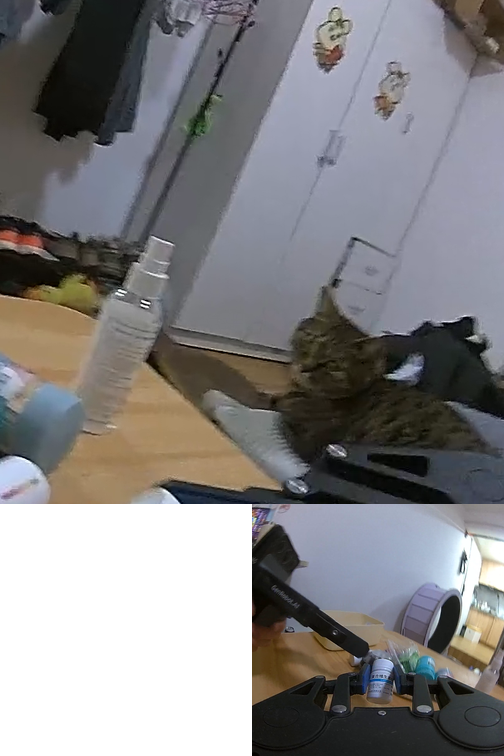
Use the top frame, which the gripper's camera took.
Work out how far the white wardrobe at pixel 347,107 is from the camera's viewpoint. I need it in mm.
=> 2444
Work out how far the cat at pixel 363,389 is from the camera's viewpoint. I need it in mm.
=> 729
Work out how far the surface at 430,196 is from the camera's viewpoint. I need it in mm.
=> 3008
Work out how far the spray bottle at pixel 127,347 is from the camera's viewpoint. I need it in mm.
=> 384
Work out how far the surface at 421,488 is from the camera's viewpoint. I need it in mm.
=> 210
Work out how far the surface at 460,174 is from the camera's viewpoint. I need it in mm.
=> 2934
